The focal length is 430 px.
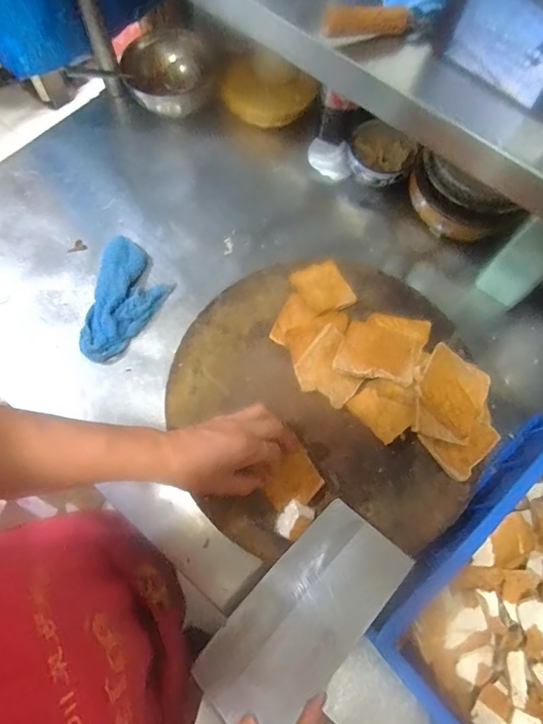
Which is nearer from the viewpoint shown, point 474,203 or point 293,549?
point 293,549

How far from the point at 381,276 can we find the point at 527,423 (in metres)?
0.302

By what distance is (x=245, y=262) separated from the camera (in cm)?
72.3

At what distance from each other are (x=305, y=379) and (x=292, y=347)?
0.148 ft

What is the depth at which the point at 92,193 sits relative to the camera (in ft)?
2.448

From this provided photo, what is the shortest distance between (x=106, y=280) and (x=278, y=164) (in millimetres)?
383

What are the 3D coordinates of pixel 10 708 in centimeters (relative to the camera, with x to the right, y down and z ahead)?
(-14.3, 18.9, 23.6)

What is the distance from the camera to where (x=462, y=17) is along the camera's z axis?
0.417m

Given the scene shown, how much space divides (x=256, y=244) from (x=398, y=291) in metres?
0.260

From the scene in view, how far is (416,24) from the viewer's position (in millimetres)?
463

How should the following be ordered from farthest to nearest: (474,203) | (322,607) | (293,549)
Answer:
1. (474,203)
2. (293,549)
3. (322,607)

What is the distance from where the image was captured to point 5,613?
10.62 inches

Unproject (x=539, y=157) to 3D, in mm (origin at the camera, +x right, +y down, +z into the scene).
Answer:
(273, -208, 439)

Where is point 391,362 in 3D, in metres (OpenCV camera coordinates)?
(0.151, 0.000, 0.543)

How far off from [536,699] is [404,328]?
412 mm

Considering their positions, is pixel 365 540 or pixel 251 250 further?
pixel 251 250

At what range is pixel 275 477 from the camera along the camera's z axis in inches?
20.51

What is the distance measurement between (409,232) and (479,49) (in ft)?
1.164

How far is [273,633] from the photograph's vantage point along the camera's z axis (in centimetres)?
44.4

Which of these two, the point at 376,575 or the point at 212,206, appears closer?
the point at 376,575

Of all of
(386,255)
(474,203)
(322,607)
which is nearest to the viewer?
(322,607)

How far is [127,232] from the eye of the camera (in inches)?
28.21

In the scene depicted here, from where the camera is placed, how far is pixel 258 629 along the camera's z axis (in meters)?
0.451
